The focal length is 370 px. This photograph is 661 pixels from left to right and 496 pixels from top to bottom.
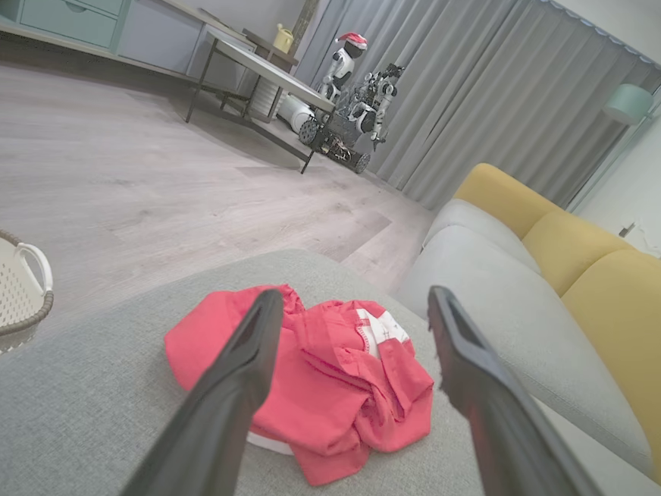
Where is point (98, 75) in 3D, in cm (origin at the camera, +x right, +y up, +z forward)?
(-121.3, 90.3, 201.9)

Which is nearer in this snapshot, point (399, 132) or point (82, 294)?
point (82, 294)

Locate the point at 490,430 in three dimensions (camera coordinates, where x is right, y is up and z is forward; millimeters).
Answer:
(29, -33, 64)

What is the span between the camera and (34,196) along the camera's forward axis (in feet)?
3.136

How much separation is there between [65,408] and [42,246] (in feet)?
2.535

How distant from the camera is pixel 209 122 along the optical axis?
2362 mm

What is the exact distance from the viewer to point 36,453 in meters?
0.197

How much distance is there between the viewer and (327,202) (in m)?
2.162

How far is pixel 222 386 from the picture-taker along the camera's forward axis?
73mm

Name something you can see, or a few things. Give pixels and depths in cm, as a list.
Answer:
- garment (330, 381): 27.3 cm

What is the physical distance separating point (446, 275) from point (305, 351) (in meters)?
0.696

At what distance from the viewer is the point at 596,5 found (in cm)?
299.2

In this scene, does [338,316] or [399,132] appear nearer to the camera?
[338,316]

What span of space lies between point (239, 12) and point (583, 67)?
290.9 centimetres

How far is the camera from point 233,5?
270.5 cm

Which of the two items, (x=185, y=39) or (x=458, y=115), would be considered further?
(x=458, y=115)

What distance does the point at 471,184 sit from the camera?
2.915 meters

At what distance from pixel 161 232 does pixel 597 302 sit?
4.864ft
